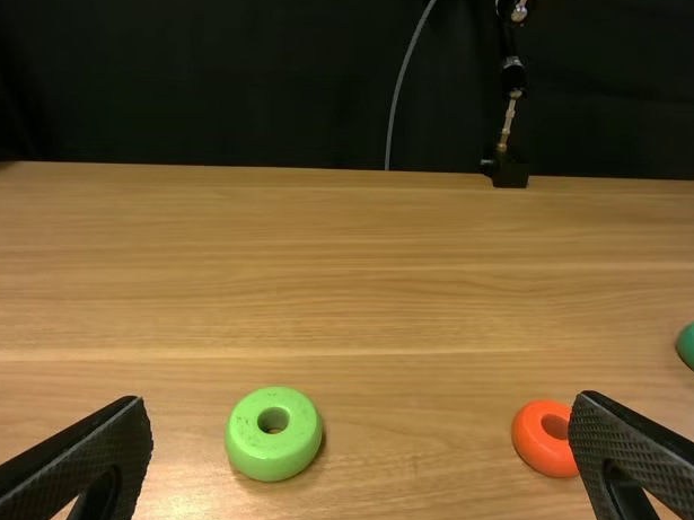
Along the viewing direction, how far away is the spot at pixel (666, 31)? About 62.8 centimeters
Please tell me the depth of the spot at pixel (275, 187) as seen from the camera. About 54.1 centimeters
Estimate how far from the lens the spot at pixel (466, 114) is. About 67.0 centimeters
